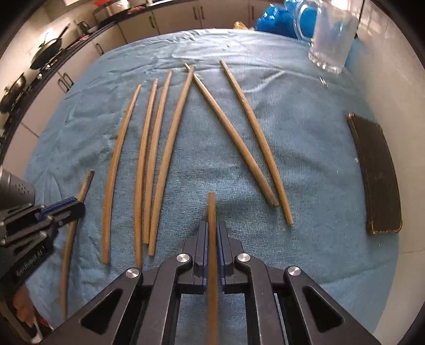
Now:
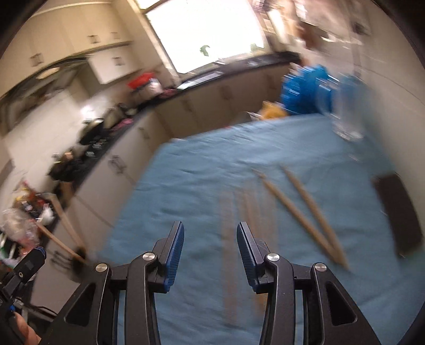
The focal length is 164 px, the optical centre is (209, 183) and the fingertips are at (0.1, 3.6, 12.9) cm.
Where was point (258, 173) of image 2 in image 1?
[186, 67]
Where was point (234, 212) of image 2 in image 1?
[140, 107]
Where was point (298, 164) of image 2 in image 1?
[243, 66]
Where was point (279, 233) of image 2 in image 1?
[185, 135]
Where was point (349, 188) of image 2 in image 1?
[308, 106]
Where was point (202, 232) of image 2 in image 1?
[101, 133]
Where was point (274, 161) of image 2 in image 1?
[210, 58]
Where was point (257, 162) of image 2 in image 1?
[191, 57]
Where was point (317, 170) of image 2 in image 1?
[267, 76]
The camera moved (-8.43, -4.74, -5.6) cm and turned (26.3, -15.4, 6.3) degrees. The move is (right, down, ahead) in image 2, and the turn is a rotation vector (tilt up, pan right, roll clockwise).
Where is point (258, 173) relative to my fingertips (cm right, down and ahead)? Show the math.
Same point in image 1: (186, 67)
Lens distortion: too large to triangulate
Depth by eye: about 32.5 cm
Right of the camera: about 9.9 cm
Down from the camera: about -1.9 cm
From the fingertips = (right, down, depth) - fingertips = (9.9, -1.9, 32.5) - (0.1, 3.6, 12.9) = (9.8, -5.5, 19.6) cm
Between the fingers? no
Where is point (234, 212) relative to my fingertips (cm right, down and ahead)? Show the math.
Same point in image 1: (140, 107)
Lens distortion: too large to triangulate
Depth by eye: about 28.2 cm
Right of the camera: about 4.4 cm
Down from the camera: about 5.2 cm
From the fingertips = (right, down, depth) - fingertips = (4.4, 5.2, 28.2) - (0.1, 3.6, 12.9) = (4.3, 1.6, 15.3) cm
Between the fingers? no
